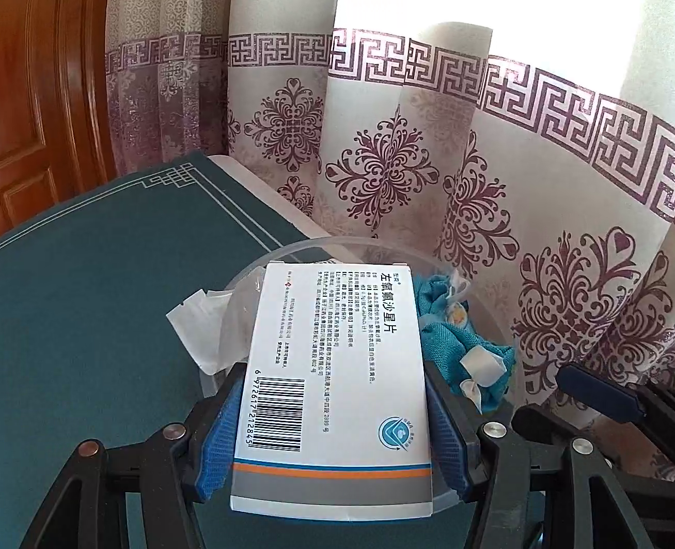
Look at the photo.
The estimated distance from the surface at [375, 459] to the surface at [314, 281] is 7.1 cm.
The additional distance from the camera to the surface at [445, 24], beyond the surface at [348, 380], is 12.7 cm.
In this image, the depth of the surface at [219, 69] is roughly 48.1 cm.
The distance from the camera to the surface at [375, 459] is 8.6 cm.
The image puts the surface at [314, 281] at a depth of 12.8 cm.
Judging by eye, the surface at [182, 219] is 33.2 cm from the camera.
